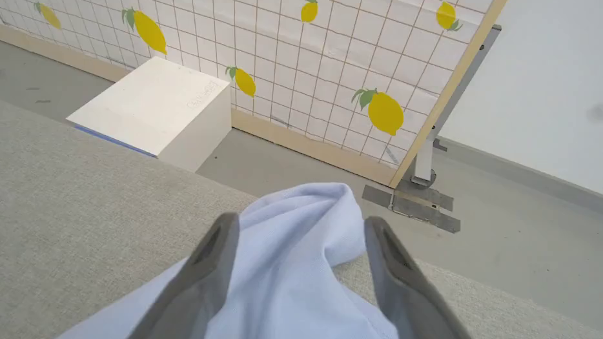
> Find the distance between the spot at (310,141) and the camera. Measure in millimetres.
829 millimetres
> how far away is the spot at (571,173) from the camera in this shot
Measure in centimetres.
82.2 centimetres
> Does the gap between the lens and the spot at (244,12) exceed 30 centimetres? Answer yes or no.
Yes
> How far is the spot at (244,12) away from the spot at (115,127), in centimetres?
35.3 centimetres
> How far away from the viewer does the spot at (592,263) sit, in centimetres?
80.7 centimetres
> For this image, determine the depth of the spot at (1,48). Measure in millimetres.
984 millimetres
